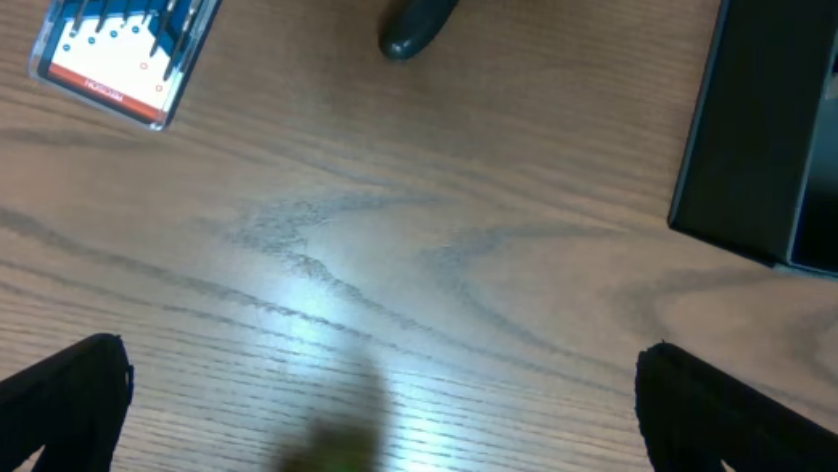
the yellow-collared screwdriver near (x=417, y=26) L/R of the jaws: right
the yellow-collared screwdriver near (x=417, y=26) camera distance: 25 centimetres
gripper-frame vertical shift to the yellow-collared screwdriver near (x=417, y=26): 3 centimetres up
